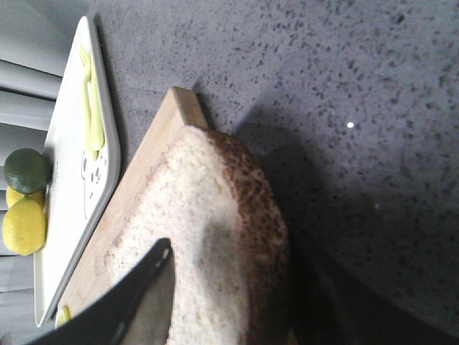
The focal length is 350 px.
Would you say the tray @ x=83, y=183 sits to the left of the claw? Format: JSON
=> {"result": true}
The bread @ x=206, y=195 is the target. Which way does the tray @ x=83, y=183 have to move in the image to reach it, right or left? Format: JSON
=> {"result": "right"}
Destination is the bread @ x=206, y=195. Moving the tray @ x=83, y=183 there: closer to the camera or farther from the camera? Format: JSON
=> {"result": "closer"}
